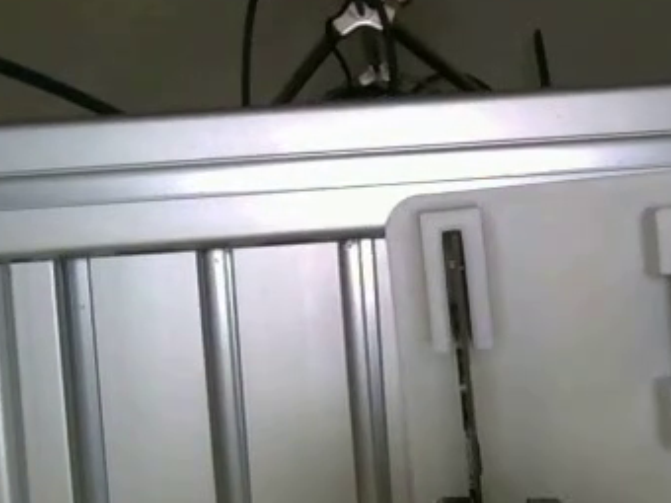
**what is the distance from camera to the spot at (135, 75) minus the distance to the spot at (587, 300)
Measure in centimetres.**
88.6

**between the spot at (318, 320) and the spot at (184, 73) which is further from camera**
spot at (184, 73)

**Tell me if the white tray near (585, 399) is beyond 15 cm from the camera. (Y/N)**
Y

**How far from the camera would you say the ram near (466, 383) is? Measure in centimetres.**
19.4

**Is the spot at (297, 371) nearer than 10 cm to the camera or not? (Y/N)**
N

